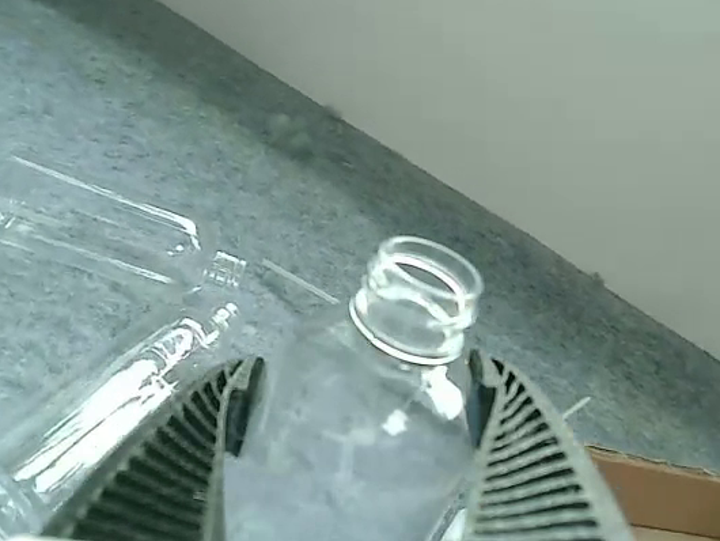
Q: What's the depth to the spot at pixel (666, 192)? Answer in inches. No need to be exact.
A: Approximately 17 inches.
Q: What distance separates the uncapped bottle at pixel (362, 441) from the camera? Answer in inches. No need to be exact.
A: About 5 inches.
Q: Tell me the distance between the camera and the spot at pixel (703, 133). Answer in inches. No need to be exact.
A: Close to 16 inches.
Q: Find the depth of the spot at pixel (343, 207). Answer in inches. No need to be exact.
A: Its depth is about 16 inches.
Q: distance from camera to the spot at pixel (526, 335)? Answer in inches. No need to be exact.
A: Maybe 15 inches.
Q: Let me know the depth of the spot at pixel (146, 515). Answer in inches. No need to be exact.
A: 3 inches, roughly.
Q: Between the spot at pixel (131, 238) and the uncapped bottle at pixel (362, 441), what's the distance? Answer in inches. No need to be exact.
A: I get 9 inches.
